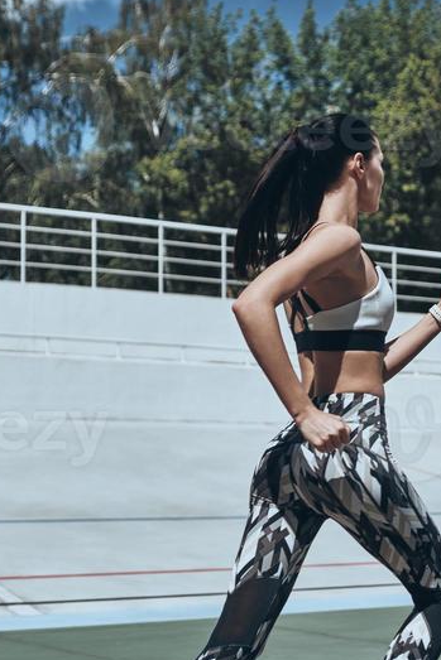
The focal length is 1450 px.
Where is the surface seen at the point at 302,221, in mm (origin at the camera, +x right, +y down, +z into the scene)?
(257, -338, 4558)

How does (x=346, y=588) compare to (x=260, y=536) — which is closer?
(x=260, y=536)

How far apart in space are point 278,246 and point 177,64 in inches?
1782

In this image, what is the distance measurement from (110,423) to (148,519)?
5862 mm

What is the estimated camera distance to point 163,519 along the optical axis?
14.7 metres

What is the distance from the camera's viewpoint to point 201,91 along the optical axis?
158ft

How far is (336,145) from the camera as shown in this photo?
460cm

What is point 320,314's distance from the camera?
4481mm

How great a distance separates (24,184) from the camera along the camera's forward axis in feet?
150

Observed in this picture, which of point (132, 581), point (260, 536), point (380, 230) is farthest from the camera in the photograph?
point (380, 230)

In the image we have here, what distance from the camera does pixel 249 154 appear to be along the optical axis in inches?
1846

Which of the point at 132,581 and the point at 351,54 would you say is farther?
the point at 351,54

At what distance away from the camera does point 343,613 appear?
10876 millimetres

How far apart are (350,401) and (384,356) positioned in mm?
325

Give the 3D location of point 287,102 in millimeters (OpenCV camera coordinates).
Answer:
(2205, -7412, 48067)

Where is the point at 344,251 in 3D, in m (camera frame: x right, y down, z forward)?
(0.36, -0.23, 4.26)

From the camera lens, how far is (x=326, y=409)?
4.46m

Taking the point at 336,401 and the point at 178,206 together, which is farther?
the point at 178,206

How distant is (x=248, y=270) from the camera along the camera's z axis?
183 inches

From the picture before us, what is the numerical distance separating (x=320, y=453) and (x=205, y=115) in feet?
145

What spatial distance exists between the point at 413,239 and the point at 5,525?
114 feet

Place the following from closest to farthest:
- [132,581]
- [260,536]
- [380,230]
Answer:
1. [260,536]
2. [132,581]
3. [380,230]

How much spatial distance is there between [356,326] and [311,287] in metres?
0.19
